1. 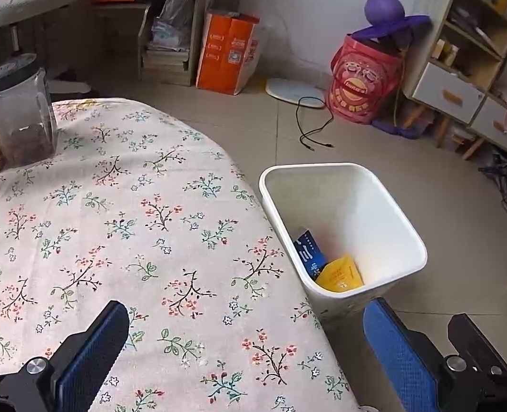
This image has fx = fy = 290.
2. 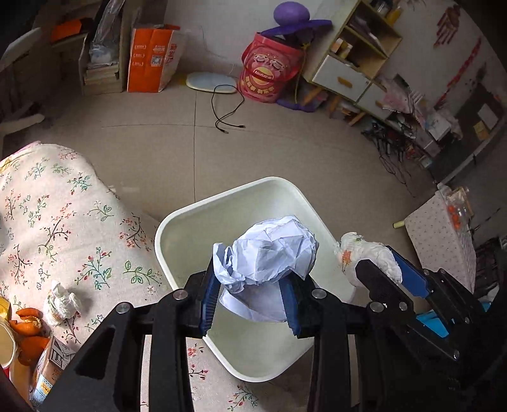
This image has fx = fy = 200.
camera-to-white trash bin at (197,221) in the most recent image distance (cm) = 23.8
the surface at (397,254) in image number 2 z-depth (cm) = 11.9
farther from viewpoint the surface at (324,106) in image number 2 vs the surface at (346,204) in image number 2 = surface at (324,106) in image number 2
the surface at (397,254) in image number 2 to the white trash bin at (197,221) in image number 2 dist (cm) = 21.9
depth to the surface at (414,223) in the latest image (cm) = 67.7
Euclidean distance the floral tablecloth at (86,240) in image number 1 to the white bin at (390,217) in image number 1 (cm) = 44.7
